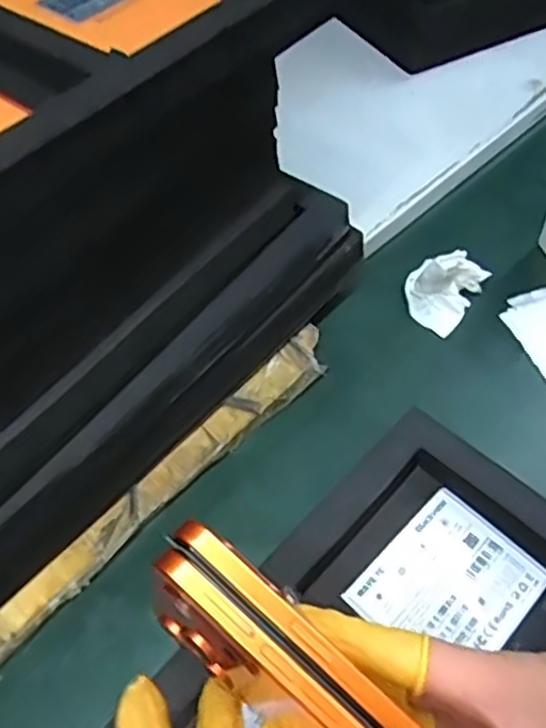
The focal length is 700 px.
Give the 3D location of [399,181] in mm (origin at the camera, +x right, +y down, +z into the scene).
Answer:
(103, -149, 556)

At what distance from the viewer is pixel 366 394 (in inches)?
17.63

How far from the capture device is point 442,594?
363 mm

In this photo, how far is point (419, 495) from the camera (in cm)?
39.9

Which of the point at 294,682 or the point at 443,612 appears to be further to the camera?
the point at 443,612

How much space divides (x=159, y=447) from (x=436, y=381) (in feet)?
0.589

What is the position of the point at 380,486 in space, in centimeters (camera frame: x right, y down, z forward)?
(5.9, 6.6, 38.5)

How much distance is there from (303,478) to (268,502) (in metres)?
0.025

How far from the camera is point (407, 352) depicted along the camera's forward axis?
0.467m

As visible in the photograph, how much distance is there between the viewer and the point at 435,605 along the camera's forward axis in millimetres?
360

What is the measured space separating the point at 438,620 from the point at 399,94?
41.0 centimetres

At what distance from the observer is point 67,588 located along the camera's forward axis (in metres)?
0.383

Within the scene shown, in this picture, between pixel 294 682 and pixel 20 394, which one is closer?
pixel 294 682

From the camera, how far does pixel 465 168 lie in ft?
1.788

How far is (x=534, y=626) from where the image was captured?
35.0 centimetres

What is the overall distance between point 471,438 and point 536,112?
303 millimetres

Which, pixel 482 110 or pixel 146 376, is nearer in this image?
pixel 146 376

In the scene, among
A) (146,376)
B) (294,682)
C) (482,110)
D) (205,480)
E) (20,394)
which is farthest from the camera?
(482,110)

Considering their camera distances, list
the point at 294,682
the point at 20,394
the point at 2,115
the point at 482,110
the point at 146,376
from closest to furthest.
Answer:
the point at 294,682
the point at 2,115
the point at 20,394
the point at 146,376
the point at 482,110

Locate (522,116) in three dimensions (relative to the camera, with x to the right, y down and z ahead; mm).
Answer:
(209, -208, 557)

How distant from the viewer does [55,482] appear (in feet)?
1.214

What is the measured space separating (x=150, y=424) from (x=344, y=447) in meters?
0.118

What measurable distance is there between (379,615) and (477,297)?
9.14 inches
